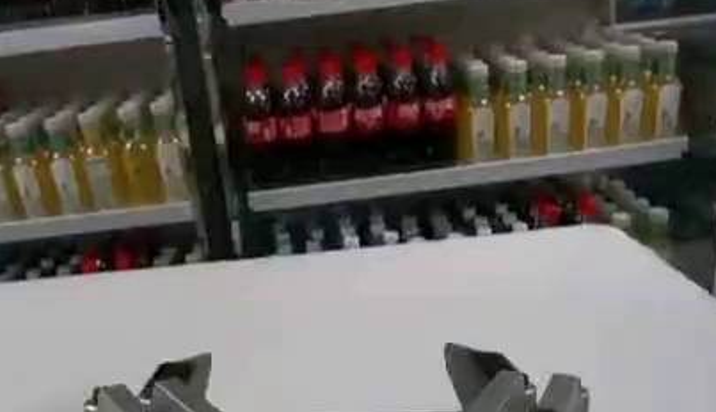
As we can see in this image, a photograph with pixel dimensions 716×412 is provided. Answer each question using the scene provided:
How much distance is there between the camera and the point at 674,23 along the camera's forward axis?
4.070 ft

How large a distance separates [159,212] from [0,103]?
525 millimetres

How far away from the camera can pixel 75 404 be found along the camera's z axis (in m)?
0.426

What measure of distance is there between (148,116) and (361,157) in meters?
0.440

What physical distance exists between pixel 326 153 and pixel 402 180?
0.163 meters

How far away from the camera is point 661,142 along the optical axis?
1210 mm

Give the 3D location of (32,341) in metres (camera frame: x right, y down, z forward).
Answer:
(-0.308, 0.128, 0.529)

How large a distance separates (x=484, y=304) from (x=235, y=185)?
0.695 m

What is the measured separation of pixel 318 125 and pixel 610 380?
0.851 meters

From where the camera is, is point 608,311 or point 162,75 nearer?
point 608,311

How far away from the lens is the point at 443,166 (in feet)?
3.933

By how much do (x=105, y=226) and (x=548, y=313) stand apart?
3.021 ft

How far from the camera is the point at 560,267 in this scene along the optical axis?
0.597 meters

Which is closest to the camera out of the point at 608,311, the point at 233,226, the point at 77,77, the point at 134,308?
the point at 608,311

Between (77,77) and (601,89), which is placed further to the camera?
(77,77)

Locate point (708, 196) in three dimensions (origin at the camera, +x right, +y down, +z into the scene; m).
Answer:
(0.690, -0.017, 1.209)

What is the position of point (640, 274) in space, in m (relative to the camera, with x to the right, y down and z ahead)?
(0.264, 0.065, 0.567)

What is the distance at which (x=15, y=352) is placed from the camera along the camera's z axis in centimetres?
50.9

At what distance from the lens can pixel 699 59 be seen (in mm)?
1171

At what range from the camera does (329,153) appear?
3.925 feet

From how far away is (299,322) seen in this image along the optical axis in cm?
52.7

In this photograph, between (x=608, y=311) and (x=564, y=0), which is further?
(x=564, y=0)

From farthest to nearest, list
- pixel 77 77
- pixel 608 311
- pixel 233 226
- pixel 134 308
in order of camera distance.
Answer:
pixel 77 77 > pixel 233 226 > pixel 134 308 > pixel 608 311
